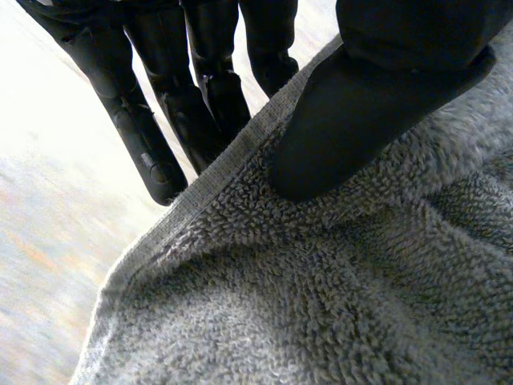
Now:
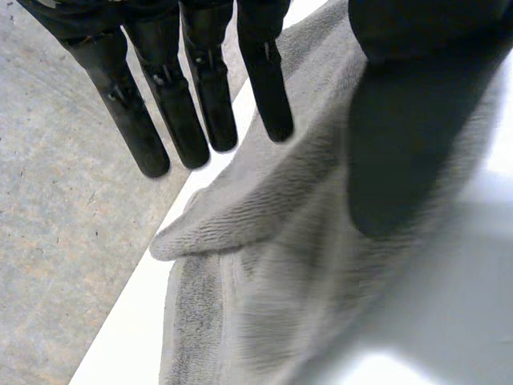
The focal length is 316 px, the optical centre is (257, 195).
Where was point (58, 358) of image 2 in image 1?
out of view
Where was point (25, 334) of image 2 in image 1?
out of view
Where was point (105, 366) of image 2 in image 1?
out of view
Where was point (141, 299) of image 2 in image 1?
out of view
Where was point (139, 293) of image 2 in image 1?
out of view
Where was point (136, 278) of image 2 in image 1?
out of view
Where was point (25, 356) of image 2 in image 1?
out of view
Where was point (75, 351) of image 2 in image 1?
out of view
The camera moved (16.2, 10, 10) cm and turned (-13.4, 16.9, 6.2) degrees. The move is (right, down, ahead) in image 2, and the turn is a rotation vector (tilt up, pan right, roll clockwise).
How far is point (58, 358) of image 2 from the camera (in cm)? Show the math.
In image 1: out of view, so can't triangulate
Depth by eye ≈ 58.6 cm
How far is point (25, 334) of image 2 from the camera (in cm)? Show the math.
In image 1: out of view, so can't triangulate
Depth by eye ≈ 56.3 cm
